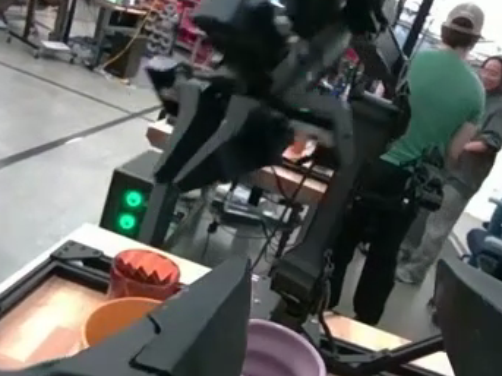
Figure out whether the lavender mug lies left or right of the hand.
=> left
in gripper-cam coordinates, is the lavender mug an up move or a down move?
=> down
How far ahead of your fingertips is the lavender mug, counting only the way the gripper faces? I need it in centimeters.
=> 18.8
